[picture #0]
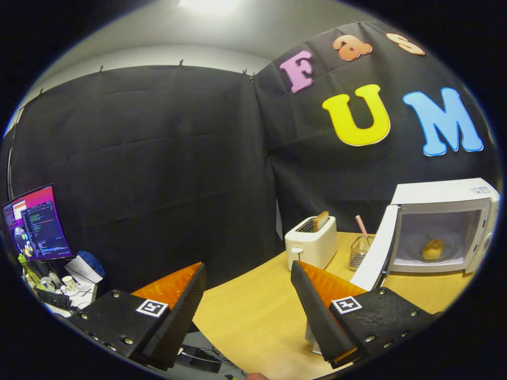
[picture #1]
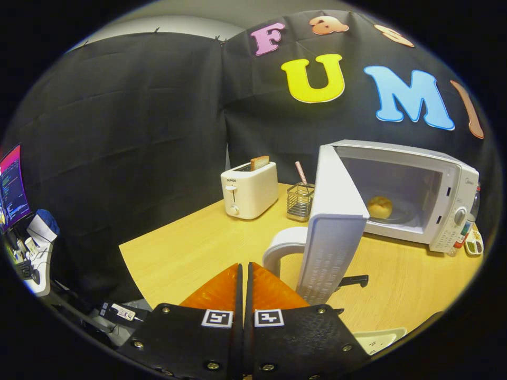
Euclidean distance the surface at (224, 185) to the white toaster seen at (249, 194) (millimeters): 84
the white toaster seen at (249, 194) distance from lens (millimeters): 512
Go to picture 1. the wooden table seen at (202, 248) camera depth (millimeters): 422
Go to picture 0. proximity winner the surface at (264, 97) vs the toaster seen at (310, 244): toaster seen at (310, 244)
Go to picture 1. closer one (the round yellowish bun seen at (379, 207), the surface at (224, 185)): round yellowish bun seen at (379, 207)
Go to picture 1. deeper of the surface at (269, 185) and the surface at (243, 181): surface at (269, 185)
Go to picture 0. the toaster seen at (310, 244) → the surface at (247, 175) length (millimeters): 585
